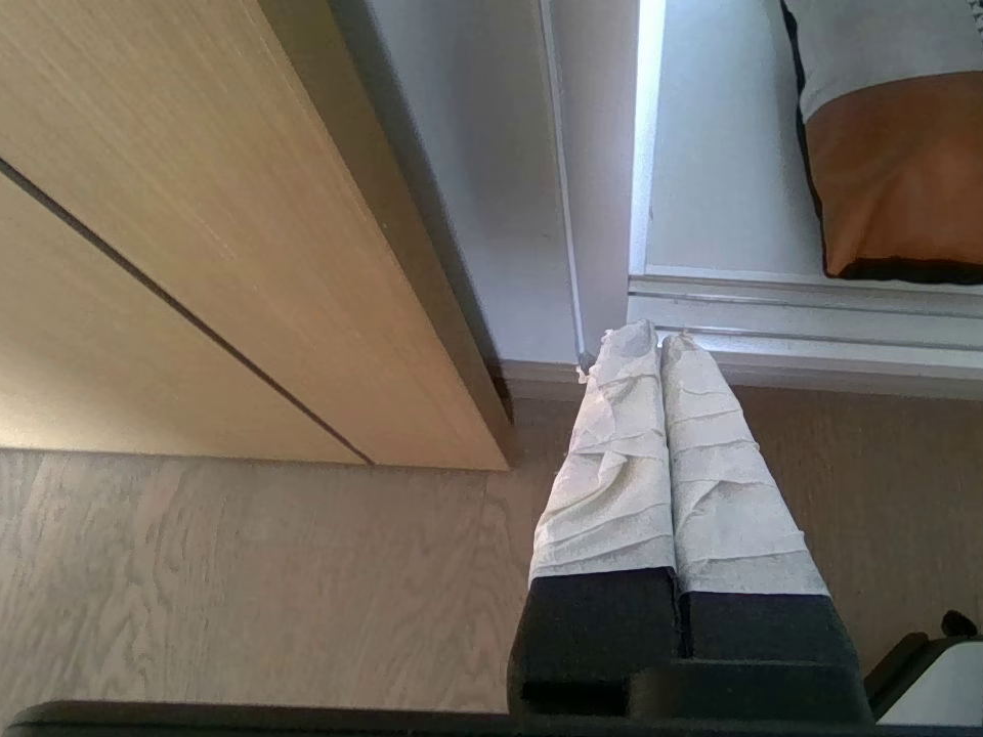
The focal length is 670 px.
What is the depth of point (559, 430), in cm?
77.9
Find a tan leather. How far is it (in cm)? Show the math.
Pixel: (903, 139)
Edges: (898, 81), (918, 260)
Size in the image = √((918 - 898)² + (260 - 81)²) = 180 px
Real size ≈ 19.6 cm
Distance = focal length · real size / size in the image = 670 · 19.6 / 180 = 73.0 cm
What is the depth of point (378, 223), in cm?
31.6
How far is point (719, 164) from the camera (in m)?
0.825
